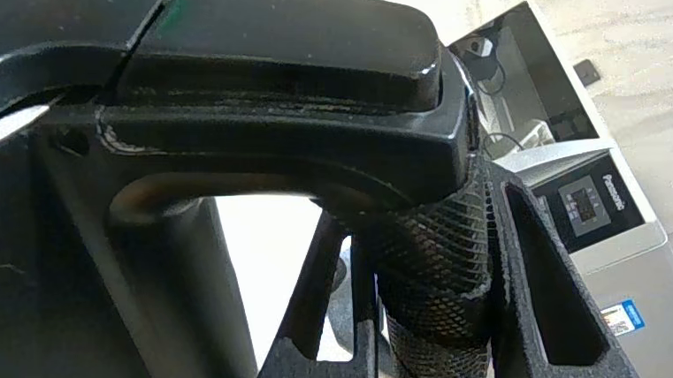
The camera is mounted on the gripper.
The point at (561, 167) lies at roughly 506 mm from the camera.
The point at (661, 282) lies at roughly 460 mm from the camera.
The point at (493, 80) lies at roughly 692 mm from the camera.
The point at (668, 343) lies at roughly 510 mm from the camera.
The point at (614, 311) lies at roughly 476 mm from the camera.
The point at (616, 202) lies at roughly 446 mm from the camera.
The range from the camera to the point at (649, 61) is 1090 mm.
The point at (561, 167) lies at a distance from the point at (649, 61) of about 754 mm.
